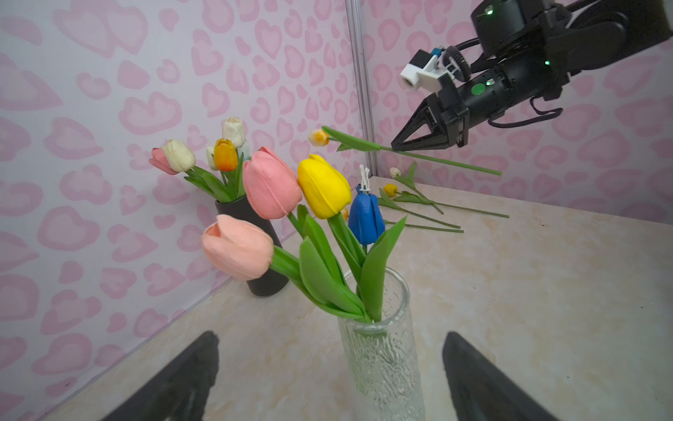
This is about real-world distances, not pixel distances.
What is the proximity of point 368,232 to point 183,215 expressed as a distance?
464 millimetres

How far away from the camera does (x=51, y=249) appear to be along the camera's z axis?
1.263 feet

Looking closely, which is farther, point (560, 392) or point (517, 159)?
point (517, 159)

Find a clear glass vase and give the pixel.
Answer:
(382,365)

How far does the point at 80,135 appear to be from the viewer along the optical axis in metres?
0.385

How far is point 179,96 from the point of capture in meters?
0.467

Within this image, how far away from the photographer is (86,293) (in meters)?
0.425

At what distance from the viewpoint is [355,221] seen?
20.4 centimetres

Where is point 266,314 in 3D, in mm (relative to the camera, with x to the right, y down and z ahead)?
(-120, 192, 464)

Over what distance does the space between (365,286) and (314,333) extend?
26.5 cm

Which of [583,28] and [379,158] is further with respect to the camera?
[379,158]

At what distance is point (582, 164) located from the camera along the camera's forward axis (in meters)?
0.524

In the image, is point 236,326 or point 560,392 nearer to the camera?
point 560,392

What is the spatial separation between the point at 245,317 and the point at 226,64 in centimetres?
50.2

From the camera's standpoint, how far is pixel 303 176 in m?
0.164

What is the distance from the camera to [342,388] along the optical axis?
32.9cm

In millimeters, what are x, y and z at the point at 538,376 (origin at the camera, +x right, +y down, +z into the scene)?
(263, 193, 291)

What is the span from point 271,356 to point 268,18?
0.671 meters
